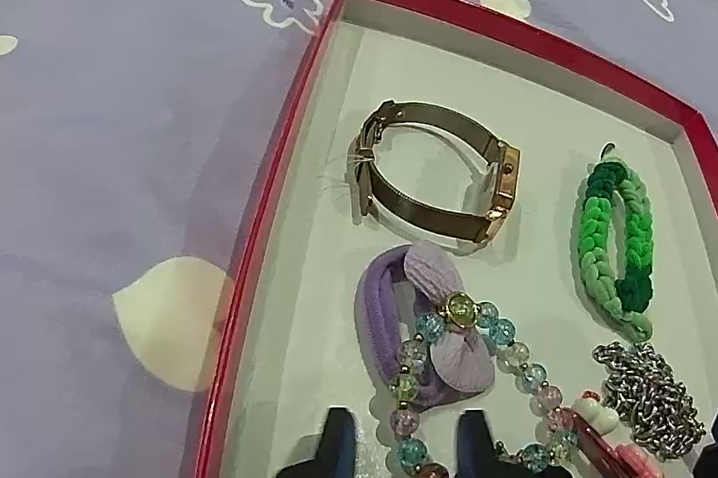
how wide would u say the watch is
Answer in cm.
~5.7 centimeters

